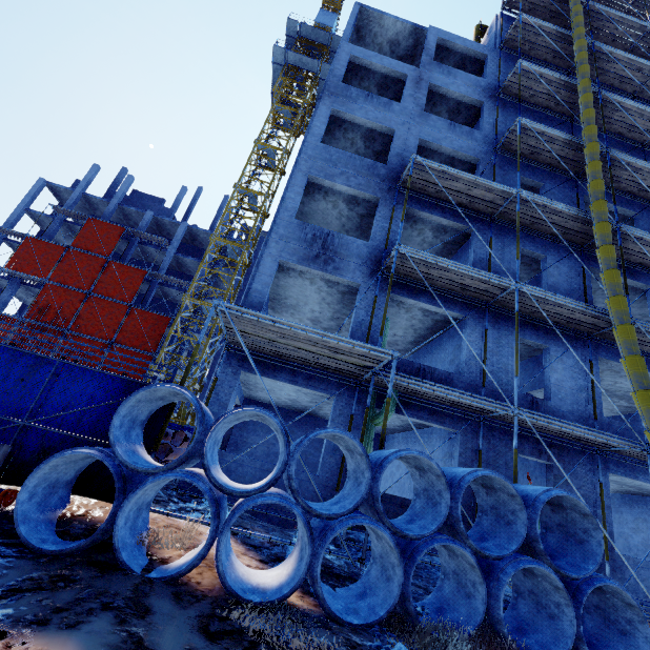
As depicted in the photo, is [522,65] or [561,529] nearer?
[561,529]

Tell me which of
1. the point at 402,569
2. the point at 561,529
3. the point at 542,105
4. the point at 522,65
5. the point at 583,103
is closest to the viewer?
the point at 402,569

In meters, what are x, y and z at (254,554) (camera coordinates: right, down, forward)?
(-1.21, 3.91, 5.67)

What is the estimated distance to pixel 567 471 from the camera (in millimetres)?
10458

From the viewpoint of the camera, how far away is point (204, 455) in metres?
4.58

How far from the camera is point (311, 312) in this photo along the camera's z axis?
620 inches

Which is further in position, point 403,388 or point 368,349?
point 403,388

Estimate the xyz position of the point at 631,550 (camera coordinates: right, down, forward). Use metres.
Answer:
(14.53, 10.69, 15.86)

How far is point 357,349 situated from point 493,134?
14411mm

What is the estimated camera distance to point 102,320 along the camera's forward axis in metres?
31.1

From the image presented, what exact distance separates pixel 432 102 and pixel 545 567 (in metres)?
20.0

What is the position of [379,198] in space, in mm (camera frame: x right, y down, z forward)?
(2119, -4954, 13235)

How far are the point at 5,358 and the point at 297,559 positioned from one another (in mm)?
6027

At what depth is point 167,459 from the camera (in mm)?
9804

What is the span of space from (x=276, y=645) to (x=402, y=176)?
13382mm

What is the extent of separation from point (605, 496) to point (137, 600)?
12912 millimetres

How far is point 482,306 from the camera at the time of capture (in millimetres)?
11886

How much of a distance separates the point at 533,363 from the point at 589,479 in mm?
5069

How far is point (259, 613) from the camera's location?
150 inches

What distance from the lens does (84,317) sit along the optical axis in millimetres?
30928

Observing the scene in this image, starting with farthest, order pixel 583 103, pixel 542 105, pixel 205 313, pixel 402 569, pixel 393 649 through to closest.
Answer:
pixel 205 313 → pixel 542 105 → pixel 583 103 → pixel 402 569 → pixel 393 649

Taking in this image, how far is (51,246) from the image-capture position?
108 ft

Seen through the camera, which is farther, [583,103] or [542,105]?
[542,105]
